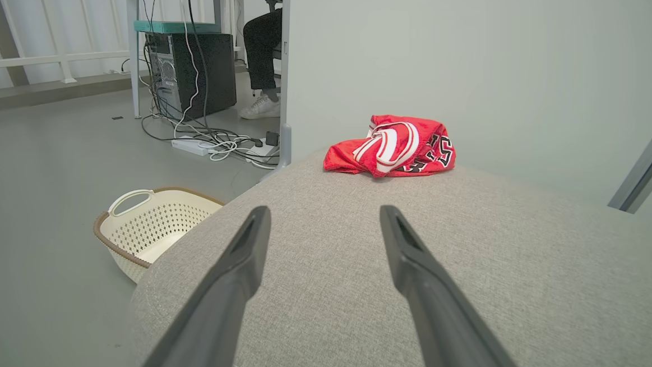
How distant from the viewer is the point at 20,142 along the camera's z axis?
1.346 metres

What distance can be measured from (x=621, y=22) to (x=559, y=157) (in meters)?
0.305

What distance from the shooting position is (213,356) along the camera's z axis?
0.185ft

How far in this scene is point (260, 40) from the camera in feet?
5.080

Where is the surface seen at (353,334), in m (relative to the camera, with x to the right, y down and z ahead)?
(0.021, 0.115, 0.215)

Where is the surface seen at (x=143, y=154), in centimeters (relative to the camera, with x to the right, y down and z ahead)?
(-85.3, -13.7, 130.5)

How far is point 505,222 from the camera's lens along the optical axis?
0.334 metres

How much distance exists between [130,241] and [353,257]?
68.8cm

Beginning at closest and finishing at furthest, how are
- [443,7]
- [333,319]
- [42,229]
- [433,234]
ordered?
[333,319] < [433,234] < [443,7] < [42,229]

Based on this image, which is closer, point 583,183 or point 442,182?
point 442,182

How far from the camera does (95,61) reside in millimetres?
2184

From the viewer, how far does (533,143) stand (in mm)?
672

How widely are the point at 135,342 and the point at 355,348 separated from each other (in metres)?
0.186

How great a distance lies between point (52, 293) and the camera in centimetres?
64.1

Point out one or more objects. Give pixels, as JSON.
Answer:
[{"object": "grey post", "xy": [651, 154]}]

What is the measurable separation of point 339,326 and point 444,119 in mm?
680

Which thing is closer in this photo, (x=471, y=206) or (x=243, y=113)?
(x=471, y=206)

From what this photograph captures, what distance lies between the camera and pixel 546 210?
0.372 metres
